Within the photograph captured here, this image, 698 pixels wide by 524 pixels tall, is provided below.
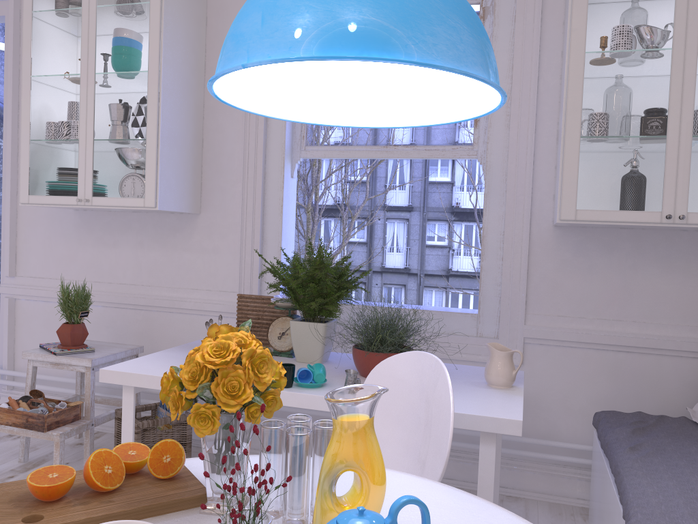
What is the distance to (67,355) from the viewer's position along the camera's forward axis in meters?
2.83

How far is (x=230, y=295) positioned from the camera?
10.5 feet

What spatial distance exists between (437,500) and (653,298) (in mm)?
1849

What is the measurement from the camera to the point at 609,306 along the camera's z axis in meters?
2.68

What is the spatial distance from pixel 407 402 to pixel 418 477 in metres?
0.37

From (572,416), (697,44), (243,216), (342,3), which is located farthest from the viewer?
(243,216)

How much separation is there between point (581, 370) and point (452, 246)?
3.52 meters

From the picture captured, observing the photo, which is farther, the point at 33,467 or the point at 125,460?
the point at 33,467

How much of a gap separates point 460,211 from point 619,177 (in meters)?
3.87

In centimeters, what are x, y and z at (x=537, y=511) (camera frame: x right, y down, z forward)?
(81, 107, 261)

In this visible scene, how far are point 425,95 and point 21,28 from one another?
3.17 meters

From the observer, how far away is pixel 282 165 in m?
3.14

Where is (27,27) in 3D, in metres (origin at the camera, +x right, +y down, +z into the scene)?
(-1.62, -1.18, 3.05)

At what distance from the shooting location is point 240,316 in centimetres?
286

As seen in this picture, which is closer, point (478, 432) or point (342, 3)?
point (342, 3)

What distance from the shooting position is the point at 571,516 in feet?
8.42

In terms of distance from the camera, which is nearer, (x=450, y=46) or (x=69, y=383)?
(x=450, y=46)

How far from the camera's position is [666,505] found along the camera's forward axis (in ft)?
5.18

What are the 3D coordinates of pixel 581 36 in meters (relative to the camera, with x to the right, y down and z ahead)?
(0.89, -0.86, 2.31)

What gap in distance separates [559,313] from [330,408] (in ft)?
6.55

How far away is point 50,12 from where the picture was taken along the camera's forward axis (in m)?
3.01

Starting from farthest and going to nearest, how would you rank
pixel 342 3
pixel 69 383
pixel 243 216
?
1. pixel 69 383
2. pixel 243 216
3. pixel 342 3

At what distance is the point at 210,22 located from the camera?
126 inches
